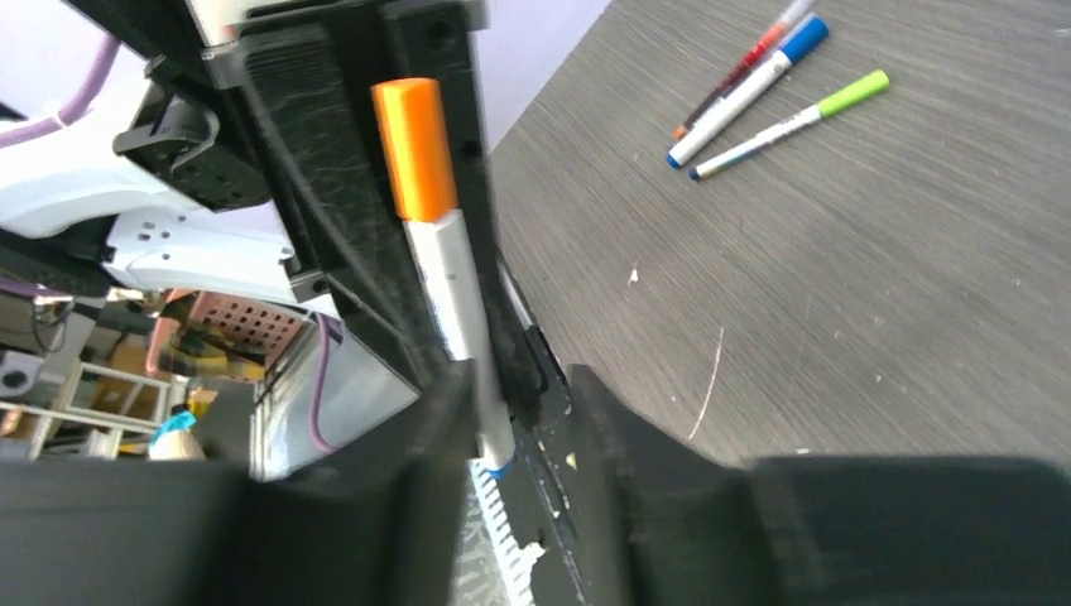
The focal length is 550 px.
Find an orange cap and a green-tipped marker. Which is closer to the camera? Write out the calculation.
Orange cap: pixel (407, 100), depth ~ 11.5 cm
Green-tipped marker: pixel (872, 82), depth ~ 35.0 cm
Depths: 11.5 < 35.0
Closer to the camera: orange cap
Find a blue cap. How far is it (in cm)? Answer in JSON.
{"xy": [812, 32], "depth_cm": 39.1}
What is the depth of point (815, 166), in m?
0.370
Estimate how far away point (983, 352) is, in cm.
27.0
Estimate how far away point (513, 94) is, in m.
0.696
